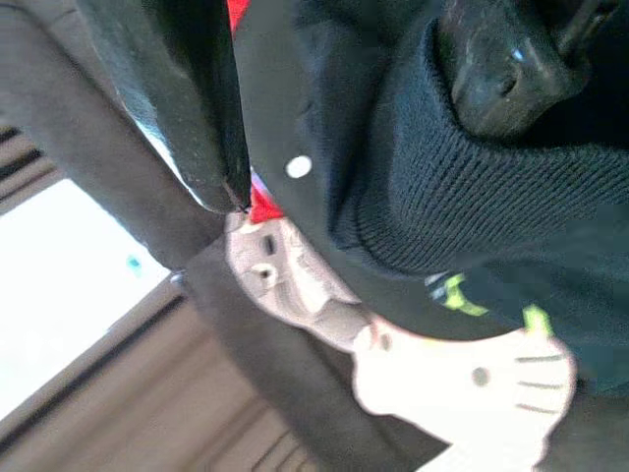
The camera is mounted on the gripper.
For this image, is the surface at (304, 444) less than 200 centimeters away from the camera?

Yes.

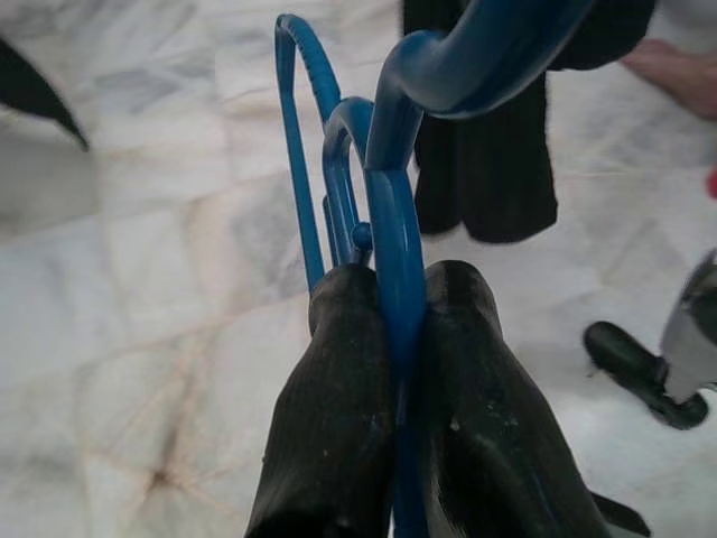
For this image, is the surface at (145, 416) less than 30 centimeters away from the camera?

No.

